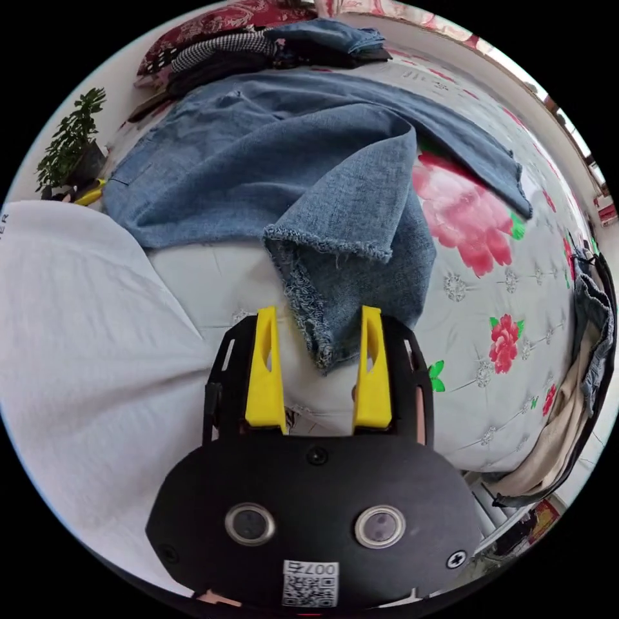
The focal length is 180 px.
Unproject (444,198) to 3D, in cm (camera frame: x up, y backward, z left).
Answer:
(21.2, -23.0, -23.5)

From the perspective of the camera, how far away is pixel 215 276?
25.5 cm

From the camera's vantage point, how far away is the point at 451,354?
0.228 meters

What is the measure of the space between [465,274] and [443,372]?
16.1 cm

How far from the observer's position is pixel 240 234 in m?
0.247

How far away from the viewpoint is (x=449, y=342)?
0.751 feet

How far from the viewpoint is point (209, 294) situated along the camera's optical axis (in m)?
0.254

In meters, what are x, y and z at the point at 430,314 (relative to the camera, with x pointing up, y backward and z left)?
(0.005, -0.233, -0.172)

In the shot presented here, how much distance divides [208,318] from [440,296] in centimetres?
35.3

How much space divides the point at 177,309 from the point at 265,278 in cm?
16.0

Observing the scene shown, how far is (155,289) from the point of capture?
254 mm

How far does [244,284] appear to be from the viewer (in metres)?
0.251

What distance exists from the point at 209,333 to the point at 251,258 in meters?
0.130

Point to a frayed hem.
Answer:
[319, 309]

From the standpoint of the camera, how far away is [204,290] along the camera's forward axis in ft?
0.837
